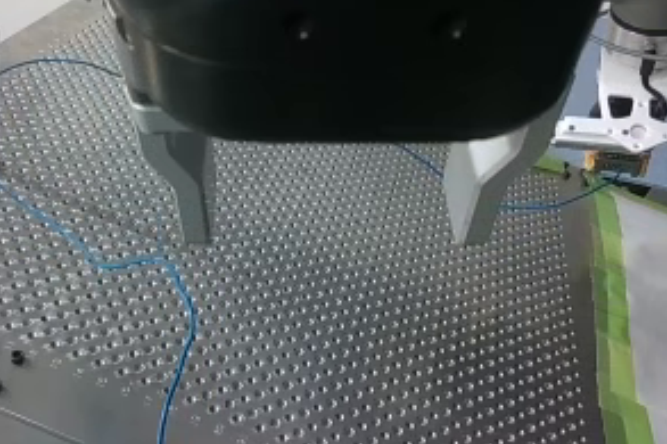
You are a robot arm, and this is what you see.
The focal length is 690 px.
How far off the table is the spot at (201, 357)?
0.0 cm
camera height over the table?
47.4 cm
